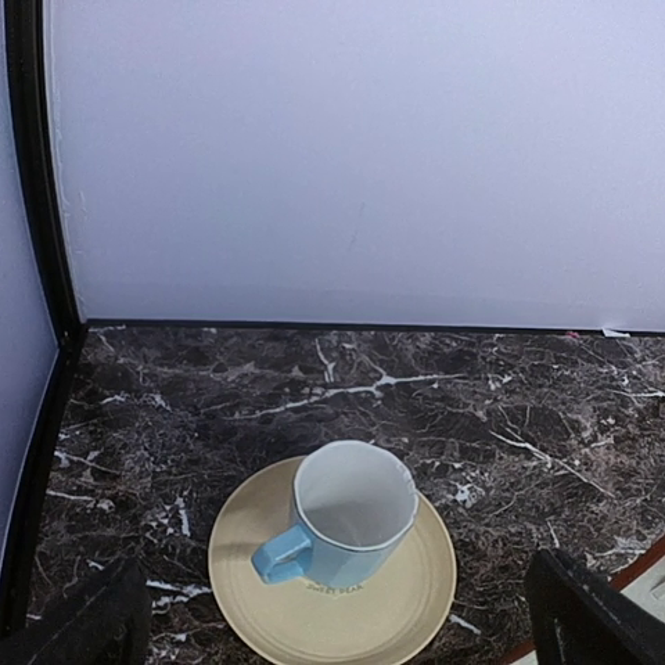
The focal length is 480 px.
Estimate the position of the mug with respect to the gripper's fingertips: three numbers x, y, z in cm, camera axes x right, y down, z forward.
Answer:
[1.7, 6.6, 25.0]
